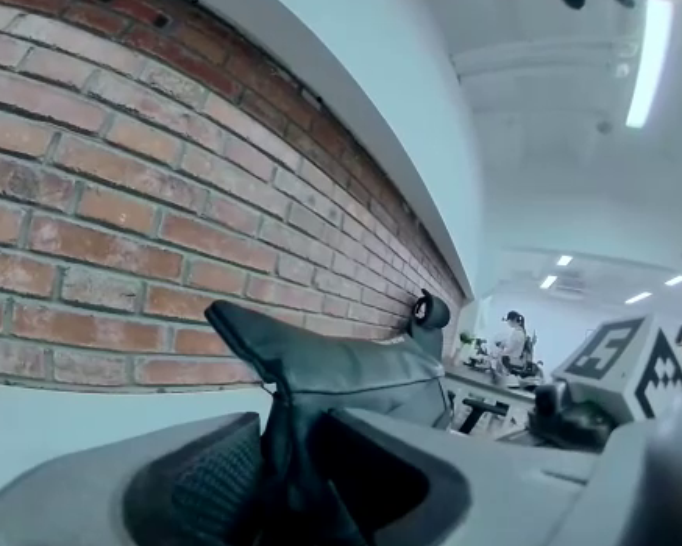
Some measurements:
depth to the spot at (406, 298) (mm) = 1083
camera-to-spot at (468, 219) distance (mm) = 1475
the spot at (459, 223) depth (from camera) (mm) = 1227
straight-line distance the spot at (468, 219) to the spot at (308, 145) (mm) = 1317
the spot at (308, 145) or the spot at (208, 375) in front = spot at (208, 375)
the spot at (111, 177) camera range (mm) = 220
